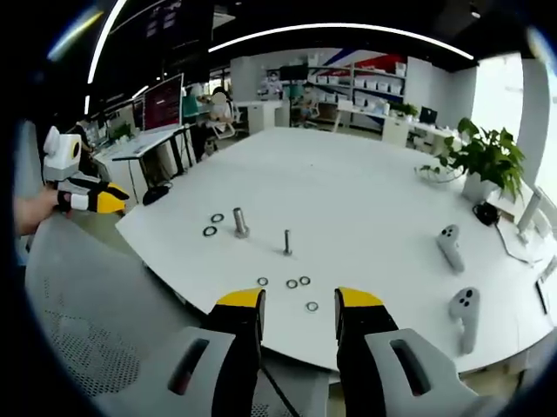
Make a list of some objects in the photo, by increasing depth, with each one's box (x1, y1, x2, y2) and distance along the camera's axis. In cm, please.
- metal washer: [305, 301, 319, 313]; 26.0 cm
- metal bolt: [233, 208, 250, 238]; 37.4 cm
- metal washer: [203, 226, 218, 237]; 39.7 cm
- white desk: [117, 129, 557, 372]; 45.0 cm
- white desk: [332, 105, 458, 155]; 209.2 cm
- computer monitor: [419, 107, 437, 125]; 244.9 cm
- white desk: [235, 100, 290, 135]; 324.5 cm

